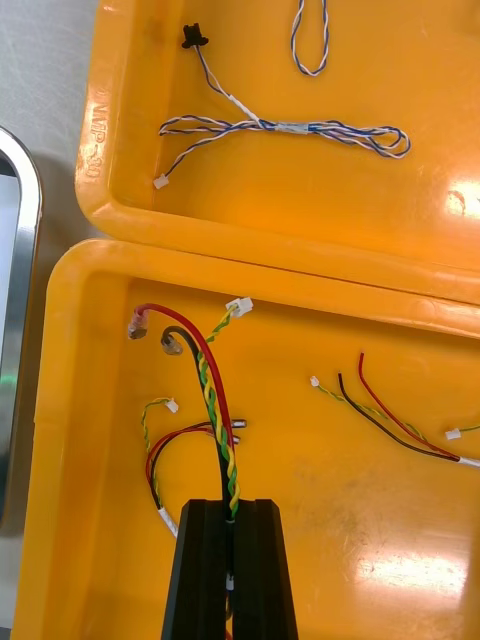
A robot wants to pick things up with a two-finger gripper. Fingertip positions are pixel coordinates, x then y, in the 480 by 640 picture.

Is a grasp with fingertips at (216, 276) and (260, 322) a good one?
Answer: Yes

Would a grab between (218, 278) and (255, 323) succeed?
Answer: Yes

